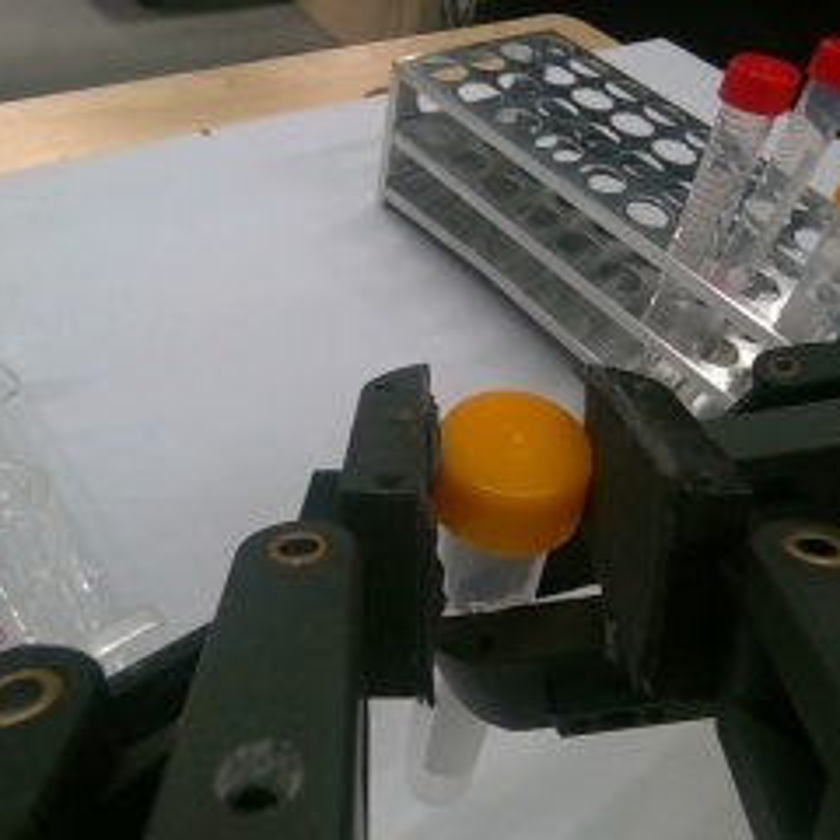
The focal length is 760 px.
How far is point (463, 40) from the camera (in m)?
0.58
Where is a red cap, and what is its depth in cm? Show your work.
Pixel: (761, 78)
Opposite edges: (725, 73), (792, 95)
Size in pixels = √((792 − 725)² + (95 − 73)²) = 71 px
True size ≈ 2.0 cm
Depth = focal length × true size / size in pixels = 760 × 2.0 / 71 = 21.4 cm
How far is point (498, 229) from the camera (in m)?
0.34
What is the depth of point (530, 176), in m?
0.33
